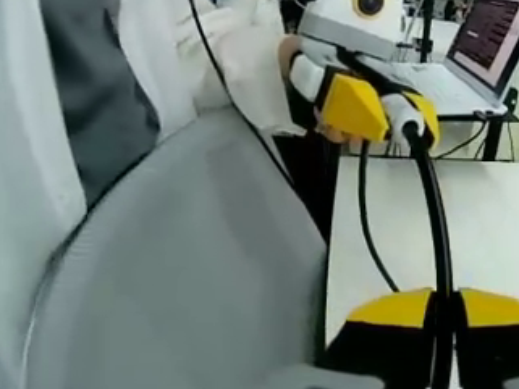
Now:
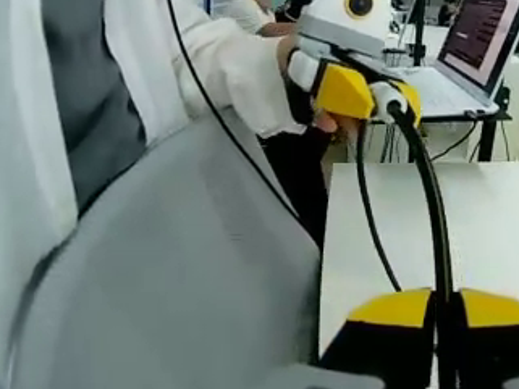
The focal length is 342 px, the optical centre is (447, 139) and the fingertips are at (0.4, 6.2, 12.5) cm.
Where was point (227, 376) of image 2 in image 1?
[235, 372]
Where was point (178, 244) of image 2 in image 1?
[188, 240]
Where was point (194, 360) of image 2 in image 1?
[204, 357]
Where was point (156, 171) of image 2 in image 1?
[165, 167]
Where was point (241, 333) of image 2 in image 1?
[250, 329]
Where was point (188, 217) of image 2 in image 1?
[198, 212]
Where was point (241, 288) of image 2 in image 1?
[251, 283]
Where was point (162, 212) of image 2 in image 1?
[172, 207]
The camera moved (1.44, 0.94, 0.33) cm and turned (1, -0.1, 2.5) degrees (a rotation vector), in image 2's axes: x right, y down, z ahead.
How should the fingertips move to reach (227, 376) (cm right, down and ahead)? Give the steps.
Same point in image 1: (235, 372)
Lens distortion: too large to triangulate
Depth by eye ≈ 19.2 cm
Right of the camera ≈ -18.8 cm
Down from the camera ≈ 20.3 cm
Offset = (right, down, depth) - fingertips = (-18.8, 20.3, 19.2) - (0.4, 6.2, 12.5) = (-19.2, 14.1, 6.7) cm
Between the fingers? no
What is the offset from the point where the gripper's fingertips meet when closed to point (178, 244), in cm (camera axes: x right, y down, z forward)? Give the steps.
Same point in image 1: (188, 240)
Lens distortion: too large to triangulate
Depth by eye ≈ 20.7 cm
Right of the camera ≈ -22.2 cm
Down from the camera ≈ 8.7 cm
Offset = (right, down, depth) - fingertips = (-22.2, 8.7, 20.7) - (0.4, 6.2, 12.5) = (-22.6, 2.5, 8.2) cm
Between the fingers? no
